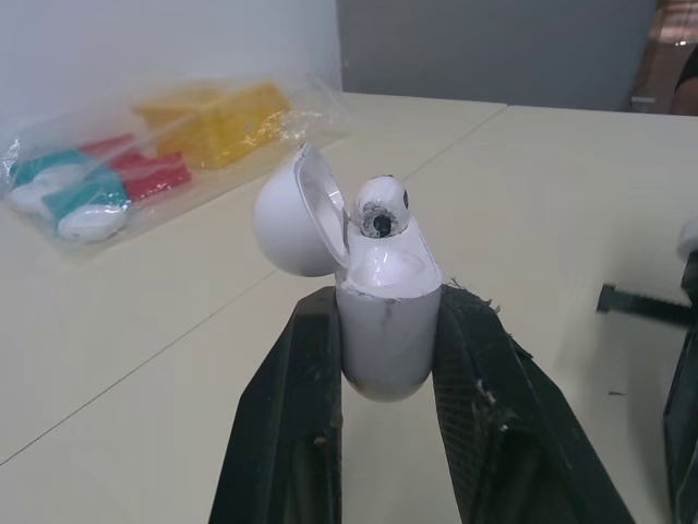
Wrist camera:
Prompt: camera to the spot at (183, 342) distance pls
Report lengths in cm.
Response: 24.8 cm

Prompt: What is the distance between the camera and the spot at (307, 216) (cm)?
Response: 7.3 cm

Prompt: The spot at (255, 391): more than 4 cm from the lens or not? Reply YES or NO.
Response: YES

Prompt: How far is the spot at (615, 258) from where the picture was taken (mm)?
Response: 272 mm

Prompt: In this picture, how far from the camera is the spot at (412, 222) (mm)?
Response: 84 mm

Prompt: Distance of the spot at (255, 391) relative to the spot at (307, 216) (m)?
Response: 0.030 m

